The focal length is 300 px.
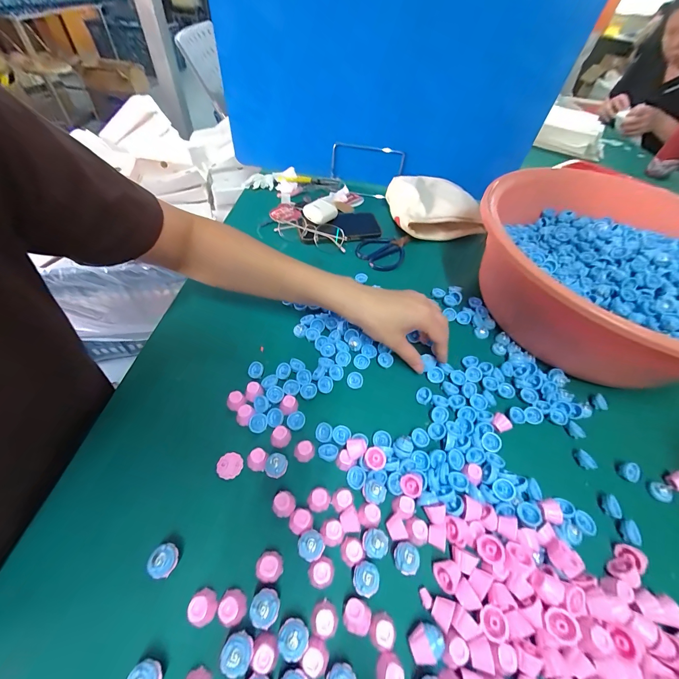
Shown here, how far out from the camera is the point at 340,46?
478 mm

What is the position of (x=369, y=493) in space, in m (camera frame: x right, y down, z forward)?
(0.027, 0.138, 0.266)

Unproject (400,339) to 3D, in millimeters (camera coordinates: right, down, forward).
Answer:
(68, 0, 329)

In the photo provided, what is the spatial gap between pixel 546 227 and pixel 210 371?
0.564 metres

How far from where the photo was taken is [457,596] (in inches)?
9.07

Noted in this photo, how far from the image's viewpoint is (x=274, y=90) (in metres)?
0.576

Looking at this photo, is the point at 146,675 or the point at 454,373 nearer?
the point at 146,675

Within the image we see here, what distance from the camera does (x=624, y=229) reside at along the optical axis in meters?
0.443

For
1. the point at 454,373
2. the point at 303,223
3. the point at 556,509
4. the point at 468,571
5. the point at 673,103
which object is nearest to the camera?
the point at 468,571

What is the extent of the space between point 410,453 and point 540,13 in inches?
23.90

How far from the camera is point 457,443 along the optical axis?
0.309 meters

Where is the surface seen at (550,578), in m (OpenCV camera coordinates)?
(0.165, 0.187, 0.232)

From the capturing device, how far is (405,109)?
0.665m

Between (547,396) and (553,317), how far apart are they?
0.100 m

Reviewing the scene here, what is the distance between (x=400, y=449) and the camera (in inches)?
11.71

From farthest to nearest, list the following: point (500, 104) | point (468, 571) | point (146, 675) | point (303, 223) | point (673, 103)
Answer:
point (673, 103), point (500, 104), point (303, 223), point (468, 571), point (146, 675)

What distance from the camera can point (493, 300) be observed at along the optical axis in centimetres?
42.1

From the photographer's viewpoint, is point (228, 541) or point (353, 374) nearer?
point (228, 541)

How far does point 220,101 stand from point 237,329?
1286mm

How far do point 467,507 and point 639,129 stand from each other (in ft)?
5.700

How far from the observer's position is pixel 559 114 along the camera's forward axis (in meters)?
1.006

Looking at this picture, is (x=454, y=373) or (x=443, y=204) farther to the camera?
(x=443, y=204)

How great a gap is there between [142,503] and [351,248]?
1.464ft
